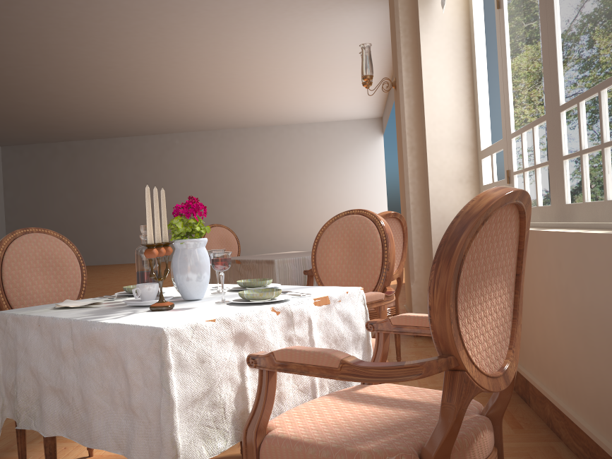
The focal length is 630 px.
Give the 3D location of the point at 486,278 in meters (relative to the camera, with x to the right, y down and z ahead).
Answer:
(0.37, 0.10, 1.29)

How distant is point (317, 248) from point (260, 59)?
9.56 meters

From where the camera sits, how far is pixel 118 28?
9325mm

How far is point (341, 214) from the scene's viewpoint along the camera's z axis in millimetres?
2636

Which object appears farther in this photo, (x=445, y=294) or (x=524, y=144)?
(x=524, y=144)

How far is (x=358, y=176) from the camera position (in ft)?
62.5

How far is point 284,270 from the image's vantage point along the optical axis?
3860 mm

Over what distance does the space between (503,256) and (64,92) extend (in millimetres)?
13413

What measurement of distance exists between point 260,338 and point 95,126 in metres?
17.1

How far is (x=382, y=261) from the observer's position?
8.13 feet

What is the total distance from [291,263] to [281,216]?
50.4ft

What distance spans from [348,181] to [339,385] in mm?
17427

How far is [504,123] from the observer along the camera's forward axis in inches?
143

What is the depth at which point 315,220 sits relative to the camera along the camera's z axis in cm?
1917

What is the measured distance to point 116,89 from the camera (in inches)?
519

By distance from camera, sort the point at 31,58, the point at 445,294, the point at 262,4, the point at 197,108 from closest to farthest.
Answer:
1. the point at 445,294
2. the point at 262,4
3. the point at 31,58
4. the point at 197,108

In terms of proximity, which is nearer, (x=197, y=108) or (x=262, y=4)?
(x=262, y=4)

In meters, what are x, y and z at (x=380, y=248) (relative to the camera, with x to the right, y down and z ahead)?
(0.29, 0.08, 2.45)

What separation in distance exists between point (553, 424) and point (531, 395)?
0.99 feet

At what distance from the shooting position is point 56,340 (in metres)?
1.58

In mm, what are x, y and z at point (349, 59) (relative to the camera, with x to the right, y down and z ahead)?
(837, -3255, 12016)

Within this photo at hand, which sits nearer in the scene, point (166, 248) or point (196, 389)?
point (196, 389)

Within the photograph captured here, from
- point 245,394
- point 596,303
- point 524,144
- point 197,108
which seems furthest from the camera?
point 197,108
